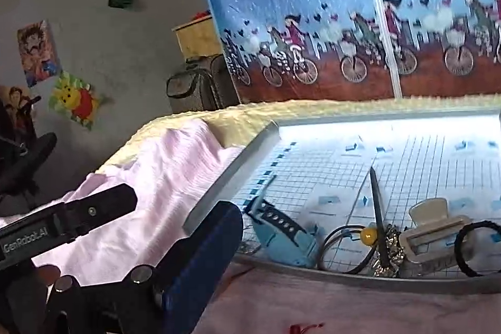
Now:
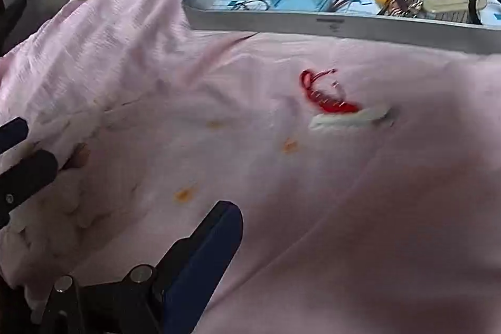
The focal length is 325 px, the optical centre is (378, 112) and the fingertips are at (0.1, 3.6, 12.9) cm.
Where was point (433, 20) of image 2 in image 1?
[413, 279]
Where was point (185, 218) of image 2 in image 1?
out of view
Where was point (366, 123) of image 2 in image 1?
out of view
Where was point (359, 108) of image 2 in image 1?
out of view
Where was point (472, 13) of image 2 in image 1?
[458, 259]
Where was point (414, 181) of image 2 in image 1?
out of view
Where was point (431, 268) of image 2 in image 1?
out of view
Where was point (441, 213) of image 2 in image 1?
out of view
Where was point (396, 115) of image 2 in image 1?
out of view
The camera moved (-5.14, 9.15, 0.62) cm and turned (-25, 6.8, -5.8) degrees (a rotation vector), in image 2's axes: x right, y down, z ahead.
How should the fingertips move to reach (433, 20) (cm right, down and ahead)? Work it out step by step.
Match in image 1: (413, 279)
Lens distortion: too large to triangulate
Depth ≈ 24.5 cm
Right of the camera ≈ 4.3 cm
Down from the camera ≈ -7.2 cm
Offset = (right, down, depth) - fingertips = (4.3, -7.2, 24.5) - (0.1, 3.6, 12.9) = (4.2, -10.8, 11.6) cm
Between the fingers? no
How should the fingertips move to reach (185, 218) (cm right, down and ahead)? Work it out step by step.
Match in image 1: out of view, so can't triangulate
Depth ≈ 14.0 cm
Right of the camera ≈ -10.0 cm
Down from the camera ≈ 5.5 cm
Offset = (right, down, depth) - fingertips = (-10.0, 5.5, 14.0) - (0.1, 3.6, 12.9) = (-10.1, 1.9, 1.1) cm
Between the fingers? no
